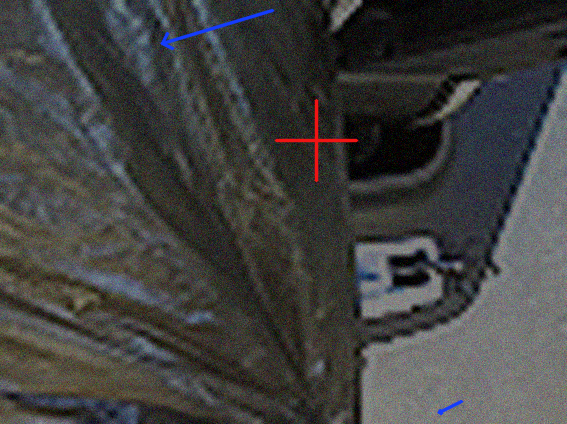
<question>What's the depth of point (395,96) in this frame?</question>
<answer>About 44.3 centimeters</answer>
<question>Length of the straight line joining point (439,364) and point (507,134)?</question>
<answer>About 67.6 centimeters</answer>
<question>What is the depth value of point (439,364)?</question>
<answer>About 112.9 centimeters</answer>
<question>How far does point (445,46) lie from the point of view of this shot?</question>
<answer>About 26.5 centimeters</answer>
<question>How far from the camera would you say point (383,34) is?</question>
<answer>About 29.1 centimeters</answer>
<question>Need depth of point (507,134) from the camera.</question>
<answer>About 56.5 centimeters</answer>
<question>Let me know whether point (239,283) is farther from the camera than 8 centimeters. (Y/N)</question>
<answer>Y</answer>
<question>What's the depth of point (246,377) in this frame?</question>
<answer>About 12.4 centimeters</answer>
